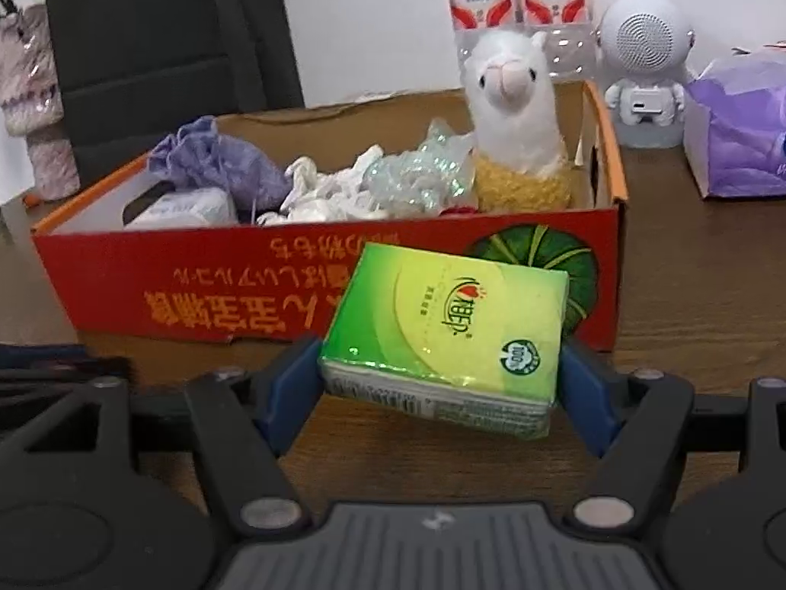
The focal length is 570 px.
Q: If the purple tissue pack were nudged slightly to the right in the image, would the gap between it and the white plush alpaca in the photo shrink?
Options: no | yes
A: no
Q: Name the side of the white plush alpaca where the purple tissue pack isn't, left or right.
Options: left | right
A: left
